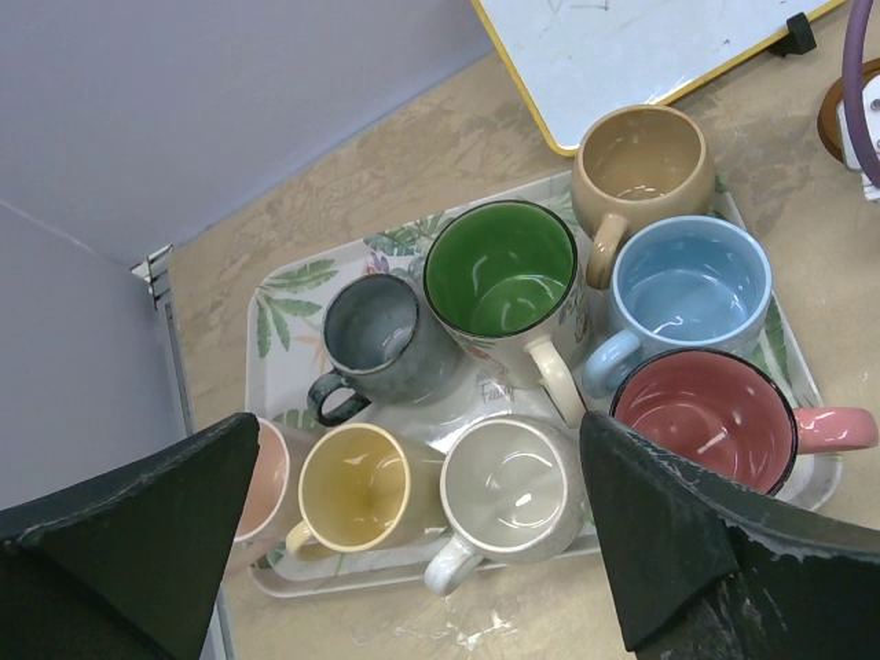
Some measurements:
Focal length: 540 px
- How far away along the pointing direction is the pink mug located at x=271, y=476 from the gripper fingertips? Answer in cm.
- 12.7 centimeters
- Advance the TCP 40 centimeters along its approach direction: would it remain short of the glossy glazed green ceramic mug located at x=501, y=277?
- Nope
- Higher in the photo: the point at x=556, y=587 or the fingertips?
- The fingertips
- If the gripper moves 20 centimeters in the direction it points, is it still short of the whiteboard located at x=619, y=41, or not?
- Yep
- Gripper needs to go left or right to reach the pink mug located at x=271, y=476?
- Left
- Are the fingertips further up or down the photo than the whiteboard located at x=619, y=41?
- Down
